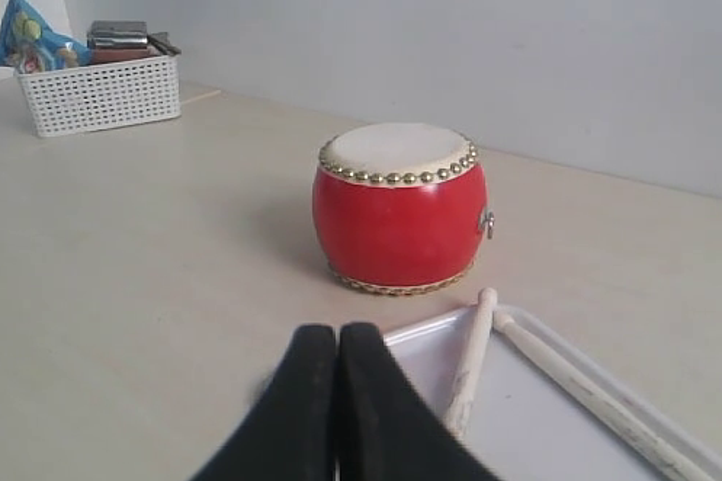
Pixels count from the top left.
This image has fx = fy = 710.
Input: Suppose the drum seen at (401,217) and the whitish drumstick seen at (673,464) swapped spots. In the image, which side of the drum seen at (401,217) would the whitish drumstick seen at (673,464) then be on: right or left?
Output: Left.
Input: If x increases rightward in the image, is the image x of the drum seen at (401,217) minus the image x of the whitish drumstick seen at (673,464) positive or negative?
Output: Negative.
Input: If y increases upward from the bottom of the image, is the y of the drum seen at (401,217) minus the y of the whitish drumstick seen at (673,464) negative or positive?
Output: Positive.
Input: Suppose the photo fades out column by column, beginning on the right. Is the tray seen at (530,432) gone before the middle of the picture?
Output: Yes.
